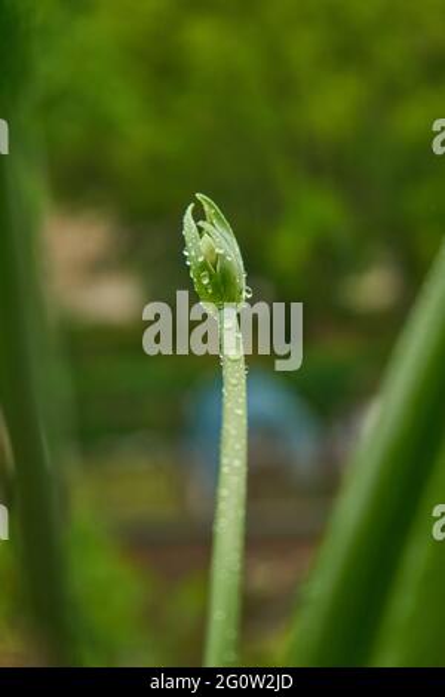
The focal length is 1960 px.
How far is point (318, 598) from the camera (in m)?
0.61
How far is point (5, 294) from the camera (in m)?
0.66
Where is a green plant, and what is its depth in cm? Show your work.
Location: (229, 515)
Endpoints: (202, 195), (233, 662)
Size in the image = √((233 - 202)² + (662 - 195)²) = 468 px
Actual size ≈ 14.1 cm
Depth = focal length · actual size / size in the image = 1960 · 14.1 / 468 = 59.1 cm
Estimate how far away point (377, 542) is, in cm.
60.9
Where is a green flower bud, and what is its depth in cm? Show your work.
Location: (214, 257)
Endpoints: (196, 195), (227, 303)
Size in the image = √((227 - 196)² + (303 - 195)²) = 112 px
Actual size ≈ 3.4 cm
Depth = focal length · actual size / size in the image = 1960 · 3.4 / 112 = 59.5 cm
